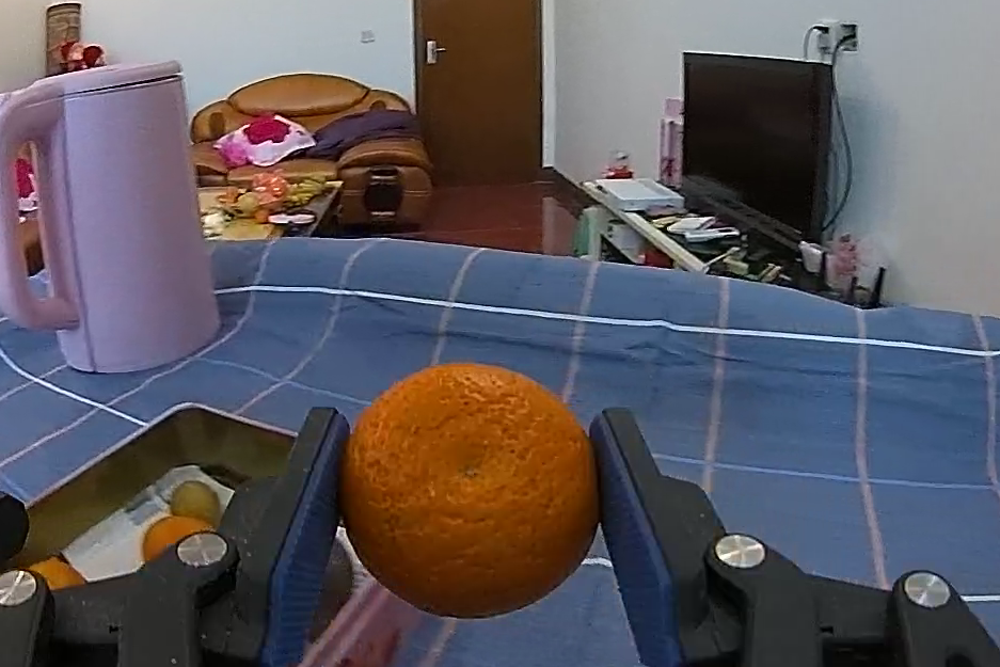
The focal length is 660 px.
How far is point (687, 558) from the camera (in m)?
0.076
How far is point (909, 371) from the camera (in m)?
0.312
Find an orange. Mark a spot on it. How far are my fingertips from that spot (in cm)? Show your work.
Where the fingertips would meet: pixel (469, 434), depth ≈ 12.9 cm
Orange: pixel (465, 479), depth ≈ 9.7 cm
Forward = object depth - fingertip depth = 9.7 - 12.9 = -3.2 cm
Right of the fingertips ≈ -0.1 cm
Down from the fingertips ≈ -0.2 cm
Total distance = sqrt(forward^2 + right^2 + down^2) = sqrt((-3.2)^2 + (-0.1)^2 + (-0.2)^2) = 3.2 cm
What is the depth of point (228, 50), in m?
3.995
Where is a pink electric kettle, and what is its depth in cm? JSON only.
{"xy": [127, 301], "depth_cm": 41.8}
